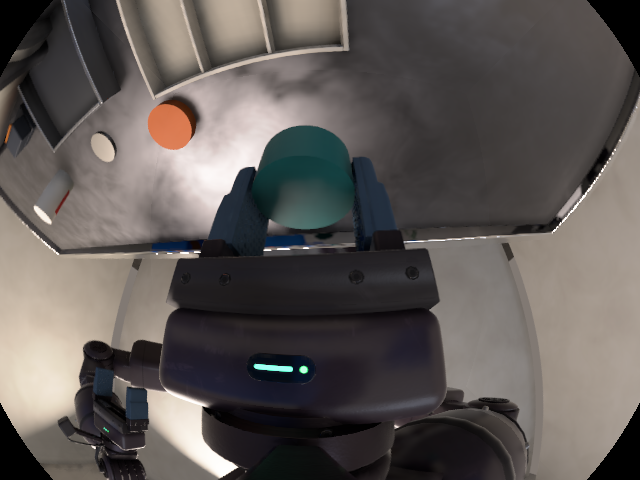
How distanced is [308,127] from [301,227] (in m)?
0.059

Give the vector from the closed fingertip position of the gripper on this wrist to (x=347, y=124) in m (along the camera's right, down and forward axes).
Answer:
(0.036, -0.085, 0.071)

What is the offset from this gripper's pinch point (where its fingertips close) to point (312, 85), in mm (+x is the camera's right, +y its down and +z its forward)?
(1, -108, 36)

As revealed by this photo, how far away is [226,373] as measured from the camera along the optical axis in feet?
0.162

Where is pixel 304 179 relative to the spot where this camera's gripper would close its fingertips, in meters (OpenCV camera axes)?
(0.001, 0.004, -0.027)

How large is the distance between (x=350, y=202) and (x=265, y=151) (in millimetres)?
53

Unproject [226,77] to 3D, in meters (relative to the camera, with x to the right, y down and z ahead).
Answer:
(-0.087, -0.151, 0.148)

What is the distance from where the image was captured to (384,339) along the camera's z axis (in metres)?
0.052

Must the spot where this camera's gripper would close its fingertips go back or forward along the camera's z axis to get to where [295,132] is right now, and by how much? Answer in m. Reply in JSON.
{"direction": "back", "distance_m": 0.027}

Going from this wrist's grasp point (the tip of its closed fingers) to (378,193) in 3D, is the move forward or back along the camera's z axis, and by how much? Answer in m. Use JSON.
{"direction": "back", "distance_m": 0.036}

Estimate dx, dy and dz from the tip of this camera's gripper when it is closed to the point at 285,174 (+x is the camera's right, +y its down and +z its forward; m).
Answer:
(-0.008, 0.002, -0.030)

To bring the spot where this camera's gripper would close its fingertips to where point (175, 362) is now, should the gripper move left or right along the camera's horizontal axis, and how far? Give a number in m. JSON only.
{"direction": "left", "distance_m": 0.038}

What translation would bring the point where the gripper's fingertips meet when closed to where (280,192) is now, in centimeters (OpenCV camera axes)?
(-1.2, 0.9, -2.0)

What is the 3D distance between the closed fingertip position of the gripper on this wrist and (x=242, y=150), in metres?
0.143

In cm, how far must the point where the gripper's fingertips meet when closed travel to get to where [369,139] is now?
12.9

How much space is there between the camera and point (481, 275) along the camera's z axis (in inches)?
66.25

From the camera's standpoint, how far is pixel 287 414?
4.3cm

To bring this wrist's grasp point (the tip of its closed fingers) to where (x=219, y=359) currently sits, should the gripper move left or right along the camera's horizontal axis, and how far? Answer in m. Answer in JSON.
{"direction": "left", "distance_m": 0.021}

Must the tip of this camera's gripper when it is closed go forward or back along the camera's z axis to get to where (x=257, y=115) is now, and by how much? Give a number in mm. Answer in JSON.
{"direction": "forward", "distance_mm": 60}

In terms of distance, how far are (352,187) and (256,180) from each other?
0.155 feet
